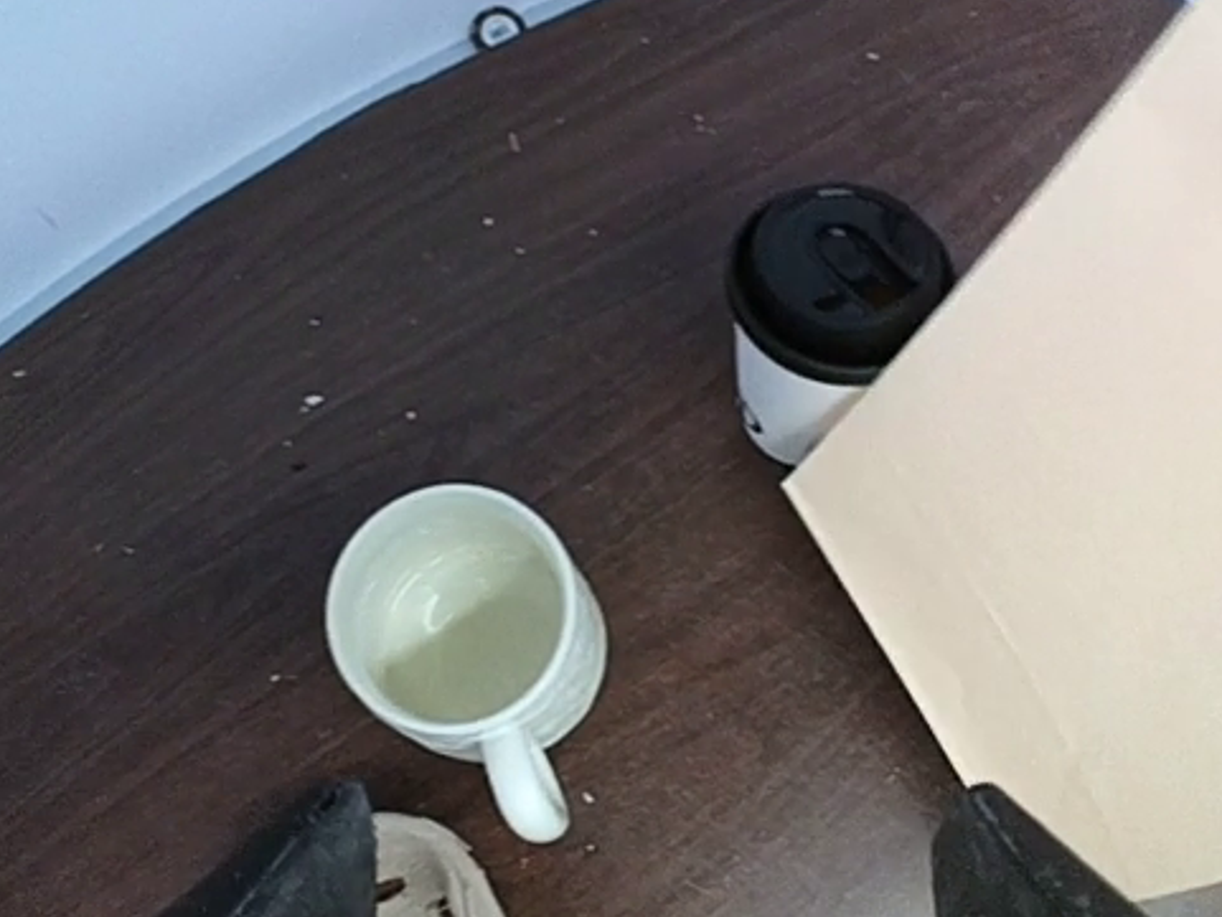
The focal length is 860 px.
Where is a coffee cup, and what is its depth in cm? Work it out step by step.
Pixel: (837, 267)
Endpoints: (735, 241), (881, 368)
Size in pixels = √((881 − 735)² + (368 − 241)²) = 194 px
Actual size ≈ 7.4 cm
Depth = focal length × actual size / size in pixels = 860 × 7.4 / 194 = 32.8 cm
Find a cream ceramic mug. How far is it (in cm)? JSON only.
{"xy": [463, 621], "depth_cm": 35.9}
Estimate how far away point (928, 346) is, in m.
0.267
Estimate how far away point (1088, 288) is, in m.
0.214
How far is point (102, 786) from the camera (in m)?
0.324
